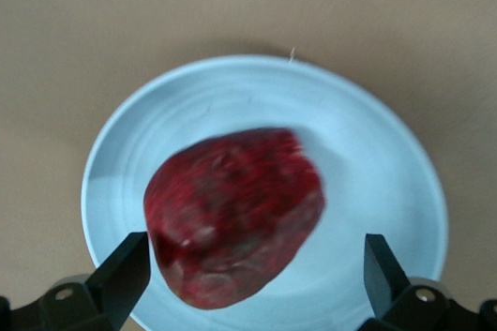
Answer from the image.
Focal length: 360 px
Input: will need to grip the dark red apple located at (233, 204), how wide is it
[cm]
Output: 7.7
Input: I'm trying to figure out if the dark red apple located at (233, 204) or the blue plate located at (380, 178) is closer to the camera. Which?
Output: dark red apple
